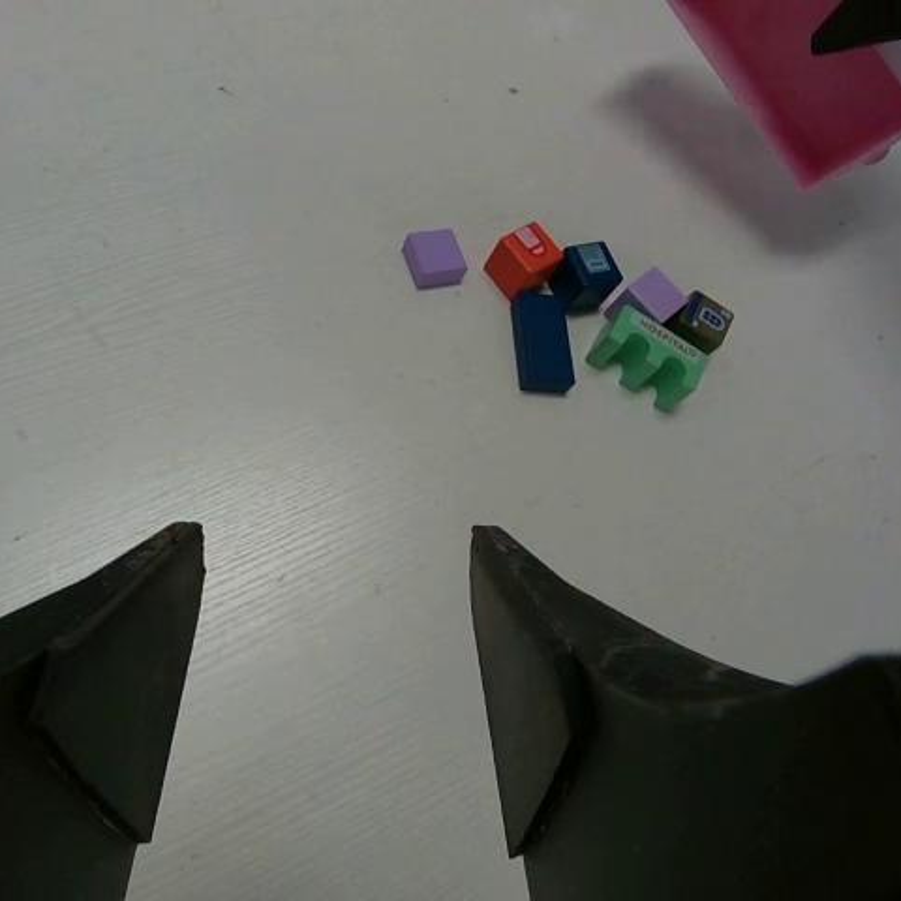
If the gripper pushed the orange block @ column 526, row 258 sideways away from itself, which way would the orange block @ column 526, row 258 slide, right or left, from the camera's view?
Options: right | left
right
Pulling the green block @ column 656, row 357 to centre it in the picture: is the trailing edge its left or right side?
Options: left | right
right
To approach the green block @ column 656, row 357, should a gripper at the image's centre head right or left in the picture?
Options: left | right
right
